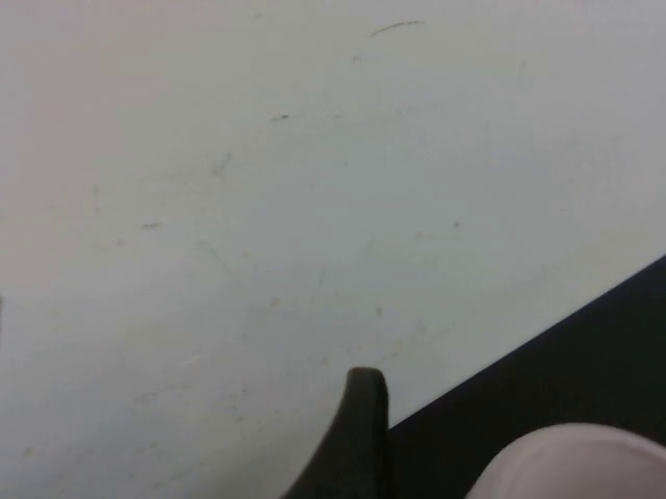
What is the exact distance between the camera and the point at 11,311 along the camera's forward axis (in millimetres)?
182

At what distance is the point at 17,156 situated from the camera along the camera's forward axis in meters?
0.166

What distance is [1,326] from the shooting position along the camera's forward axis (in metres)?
0.182

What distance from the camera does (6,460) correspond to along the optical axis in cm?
20.4

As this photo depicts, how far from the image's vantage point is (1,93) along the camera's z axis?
158 mm
